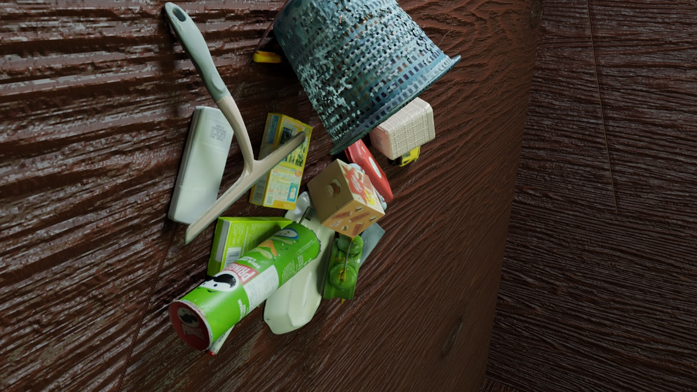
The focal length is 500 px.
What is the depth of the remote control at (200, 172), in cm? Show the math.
Edges: (217, 108), (188, 224)
Real span across the line of sight ~ 15.2 cm
Span in pixels = sqrt((217 - 188)**2 + (224 - 108)**2) = 120 px
Distance = focal length * real span / span in pixels = 500 * 15.2 / 120 = 63.3 cm
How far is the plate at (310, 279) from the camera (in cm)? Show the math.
Edges: (307, 192), (274, 334)
Real span across the line of sight ~ 26.2 cm
Span in pixels = sqrt((307 - 274)**2 + (334 - 192)**2) = 146 px
Distance = focal length * real span / span in pixels = 500 * 26.2 / 146 = 89.7 cm
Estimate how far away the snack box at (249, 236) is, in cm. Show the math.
Edges: (207, 276), (290, 219)
Real span across the line of sight ~ 15.1 cm
Span in pixels = sqrt((290 - 207)**2 + (276 - 219)**2) = 101 px
Distance = focal length * real span / span in pixels = 500 * 15.1 / 101 = 74.8 cm
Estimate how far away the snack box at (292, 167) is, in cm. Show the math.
Edges: (288, 116), (268, 207)
Real span across the line of sight ~ 14.5 cm
Span in pixels = sqrt((288 - 268)**2 + (207 - 116)**2) = 93 px
Distance = focal length * real span / span in pixels = 500 * 14.5 / 93 = 78.0 cm
